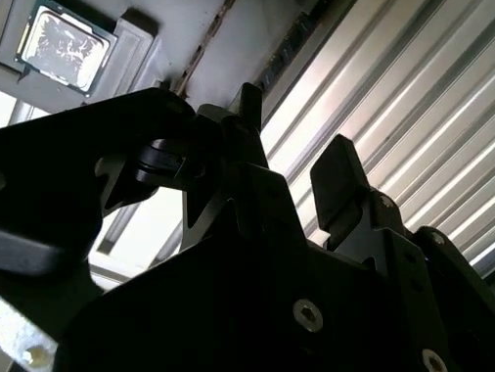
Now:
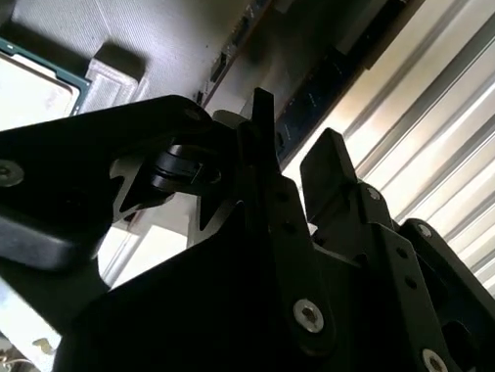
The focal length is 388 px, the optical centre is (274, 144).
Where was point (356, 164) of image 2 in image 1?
[329, 116]
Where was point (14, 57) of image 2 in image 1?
[62, 15]
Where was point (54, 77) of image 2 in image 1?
[90, 32]
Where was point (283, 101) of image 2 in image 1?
[266, 59]
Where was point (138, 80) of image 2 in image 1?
[153, 36]
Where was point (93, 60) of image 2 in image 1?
[120, 19]
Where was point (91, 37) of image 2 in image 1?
[119, 3]
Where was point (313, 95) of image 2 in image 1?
[287, 49]
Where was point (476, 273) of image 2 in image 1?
[442, 223]
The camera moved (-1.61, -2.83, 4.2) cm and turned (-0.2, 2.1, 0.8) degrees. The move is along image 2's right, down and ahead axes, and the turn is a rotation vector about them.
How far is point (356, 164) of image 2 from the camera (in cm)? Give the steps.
Same point in image 1: (329, 116)
Lens distortion: small
Corrected for the turn = (329, 116) rotated by (0.2, -2.1, -0.8) degrees = (314, 114)
Parallax in y = 114 − 164 = -50 px
Pixels from centre = 114 − 144 = -30 px
Depth = (focal length × move down − pixels from centre × move ahead) ÷ parallax = (388 × (-2.83) − (-30) × 4.2) ÷ (-50) = (-1098.04 − (-126)) ÷ (-50) = -972.04 ÷ (-50) = 19.4 cm
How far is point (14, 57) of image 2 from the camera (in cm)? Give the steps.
Same point in image 1: (62, 15)
Lens distortion: small
Corrected for the turn = (62, 15) rotated by (0.2, -2.1, -0.8) degrees = (41, 14)
Parallax in y = 14 − 57 = -43 px
Pixels from centre = 14 − 144 = -130 px
Depth = (focal length × move down − pixels from centre × move ahead) ÷ parallax = (388 × (-2.83) − (-130) × 4.2) ÷ (-43) = (-1098.04 − (-546)) ÷ (-43) = -552.04 ÷ (-43) = 12.8 cm
